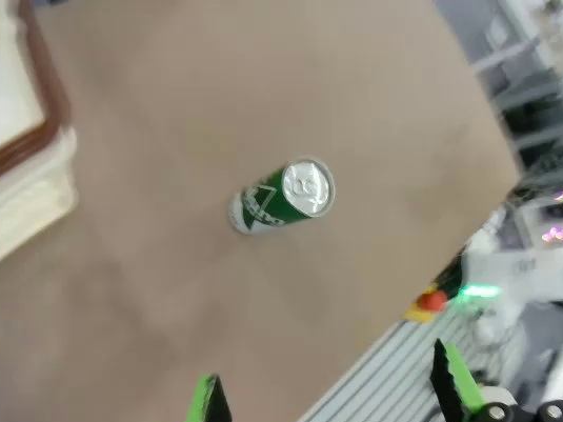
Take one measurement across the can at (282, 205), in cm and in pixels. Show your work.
Actual size ≈ 4.6 cm
Edge pixels: (274, 173), (288, 224)
Size in the image = sqrt((288 - 274)^2 + (224 - 173)^2) = 53 px
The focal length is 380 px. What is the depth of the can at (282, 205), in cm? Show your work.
Depth = focal length * actual size / size in the image = 380 * 4.6 / 53 = 33.0 cm
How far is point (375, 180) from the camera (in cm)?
54.0
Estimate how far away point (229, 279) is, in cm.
41.3
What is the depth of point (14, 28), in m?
0.143
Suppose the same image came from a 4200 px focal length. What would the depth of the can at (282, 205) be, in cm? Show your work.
Depth = focal length * actual size / size in the image = 4200 * 4.6 / 53 = 364.5 cm
